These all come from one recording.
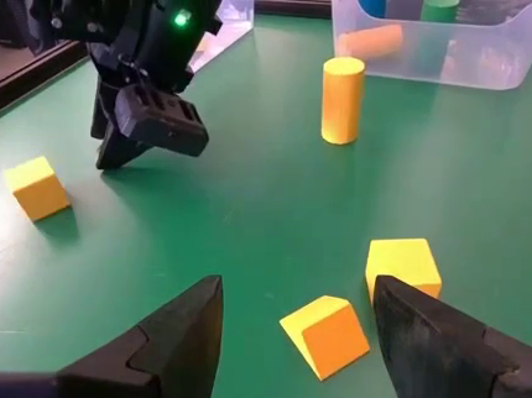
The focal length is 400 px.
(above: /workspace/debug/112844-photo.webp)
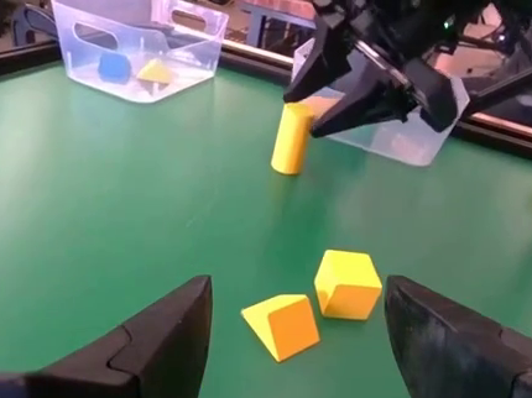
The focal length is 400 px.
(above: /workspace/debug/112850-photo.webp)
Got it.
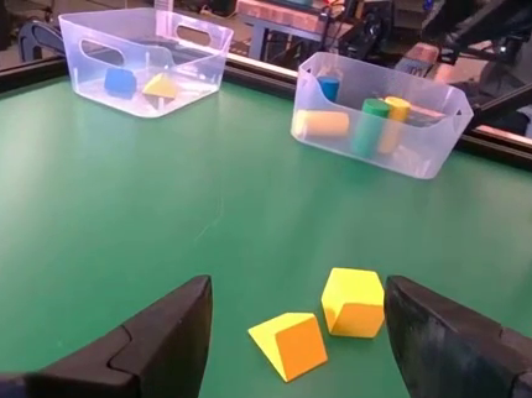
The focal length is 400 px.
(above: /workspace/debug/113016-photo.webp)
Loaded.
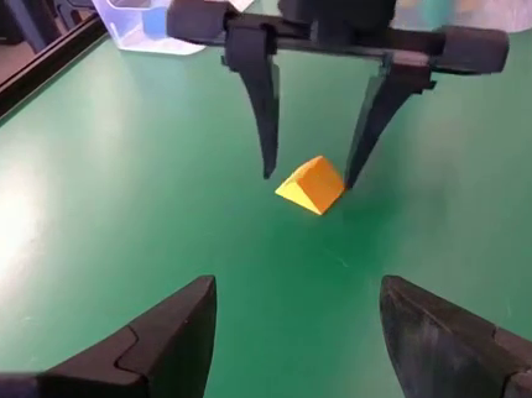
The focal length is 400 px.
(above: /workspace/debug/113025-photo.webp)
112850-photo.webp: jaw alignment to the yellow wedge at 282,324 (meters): left by 0.00, down by 0.07
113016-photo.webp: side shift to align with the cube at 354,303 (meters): right by 0.04
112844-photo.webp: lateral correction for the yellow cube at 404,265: right
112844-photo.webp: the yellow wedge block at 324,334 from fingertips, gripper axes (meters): right by 0.02, down by 0.06, forward by 0.07
